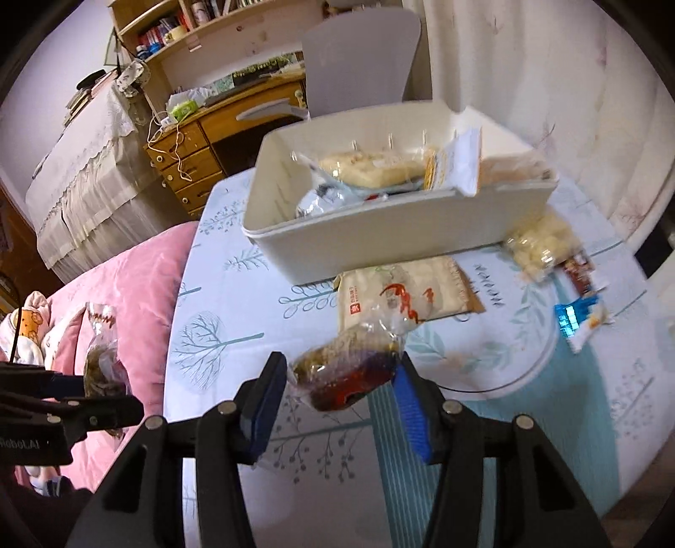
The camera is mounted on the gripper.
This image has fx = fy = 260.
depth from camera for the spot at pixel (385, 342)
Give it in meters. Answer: 0.098 m.
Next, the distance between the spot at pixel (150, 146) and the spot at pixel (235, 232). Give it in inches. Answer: 41.7 in.
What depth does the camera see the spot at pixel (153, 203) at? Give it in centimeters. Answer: 105.1 cm.
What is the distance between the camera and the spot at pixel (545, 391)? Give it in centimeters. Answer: 15.1 cm.
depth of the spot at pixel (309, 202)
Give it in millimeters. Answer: 249 mm.
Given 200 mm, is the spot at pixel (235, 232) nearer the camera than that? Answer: Nope.
